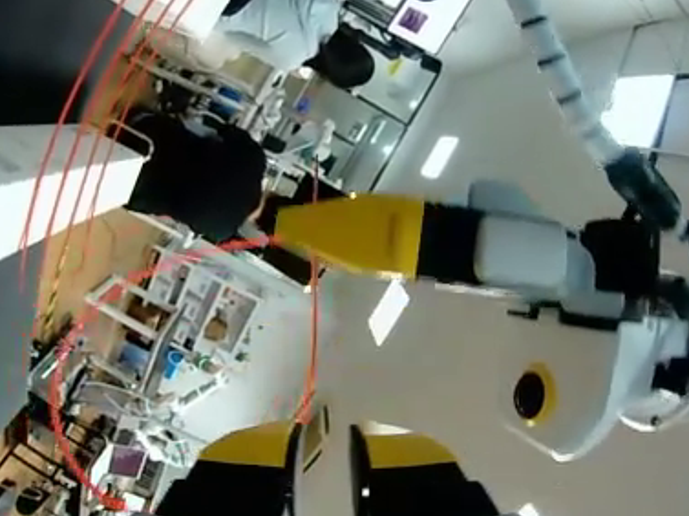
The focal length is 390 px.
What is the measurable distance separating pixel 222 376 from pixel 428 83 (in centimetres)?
543.8

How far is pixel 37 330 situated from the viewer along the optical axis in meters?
1.859

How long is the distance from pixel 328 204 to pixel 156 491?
6.424 metres

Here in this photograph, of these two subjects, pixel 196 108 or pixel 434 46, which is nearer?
pixel 434 46

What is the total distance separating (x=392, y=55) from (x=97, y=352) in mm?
4122

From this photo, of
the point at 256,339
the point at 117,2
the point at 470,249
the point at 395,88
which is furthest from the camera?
the point at 395,88

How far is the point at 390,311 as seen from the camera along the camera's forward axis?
3.988 metres

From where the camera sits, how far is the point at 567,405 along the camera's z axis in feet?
0.432

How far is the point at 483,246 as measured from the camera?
116mm

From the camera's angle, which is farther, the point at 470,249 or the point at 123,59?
the point at 123,59

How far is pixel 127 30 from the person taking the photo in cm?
35.7

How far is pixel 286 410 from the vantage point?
5.086m

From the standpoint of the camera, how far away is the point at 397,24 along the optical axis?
207.4cm

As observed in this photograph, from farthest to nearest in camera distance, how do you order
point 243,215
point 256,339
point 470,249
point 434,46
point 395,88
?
point 395,88, point 256,339, point 434,46, point 243,215, point 470,249

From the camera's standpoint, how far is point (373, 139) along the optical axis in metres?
5.984

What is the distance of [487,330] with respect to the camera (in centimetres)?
246.2

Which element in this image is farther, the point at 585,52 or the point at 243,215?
the point at 585,52

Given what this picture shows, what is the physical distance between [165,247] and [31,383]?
2.812 meters

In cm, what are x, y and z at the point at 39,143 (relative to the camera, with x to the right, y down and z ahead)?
(-26.4, -10.0, 24.7)

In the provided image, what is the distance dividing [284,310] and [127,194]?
4781 mm

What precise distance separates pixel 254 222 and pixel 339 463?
2.664 metres

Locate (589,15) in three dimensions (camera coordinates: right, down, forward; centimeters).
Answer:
(206.5, -199.7, 224.6)

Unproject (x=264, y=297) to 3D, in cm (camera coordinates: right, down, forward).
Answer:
(-103.0, 50.5, 486.3)
